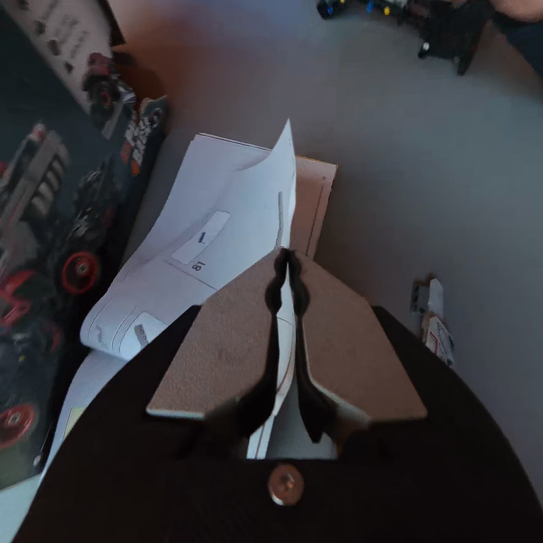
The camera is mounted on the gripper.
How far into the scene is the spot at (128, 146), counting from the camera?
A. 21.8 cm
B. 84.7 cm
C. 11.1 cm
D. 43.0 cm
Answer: A.
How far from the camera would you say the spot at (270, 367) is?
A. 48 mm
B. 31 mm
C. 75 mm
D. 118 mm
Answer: C.
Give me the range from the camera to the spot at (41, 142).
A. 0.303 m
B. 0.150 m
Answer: B.
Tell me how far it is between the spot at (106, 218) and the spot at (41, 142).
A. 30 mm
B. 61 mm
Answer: B.
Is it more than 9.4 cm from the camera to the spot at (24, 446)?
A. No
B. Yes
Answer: B.
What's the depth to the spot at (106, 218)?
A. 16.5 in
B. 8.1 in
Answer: B.
